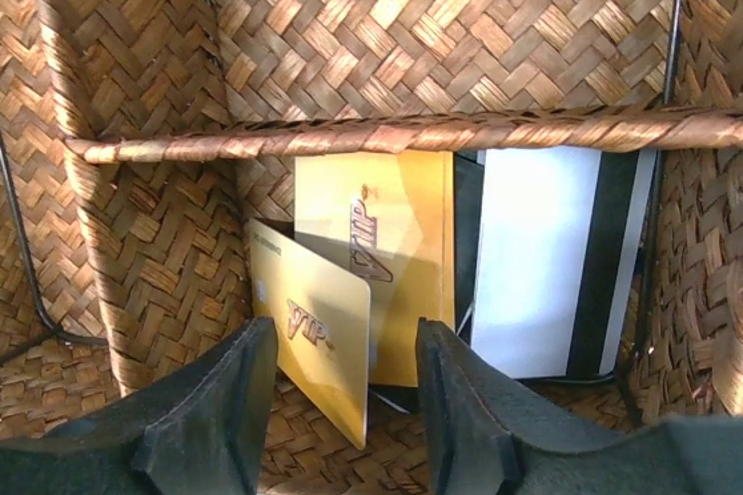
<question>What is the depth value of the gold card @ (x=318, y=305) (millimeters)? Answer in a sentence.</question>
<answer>Seen from the camera, the gold card @ (x=318, y=305) lies at a depth of 170 millimeters.</answer>
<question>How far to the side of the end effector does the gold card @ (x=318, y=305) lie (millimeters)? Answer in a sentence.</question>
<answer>Measured left/right from the fingertips, the gold card @ (x=318, y=305) sits 10 millimeters to the left.</answer>
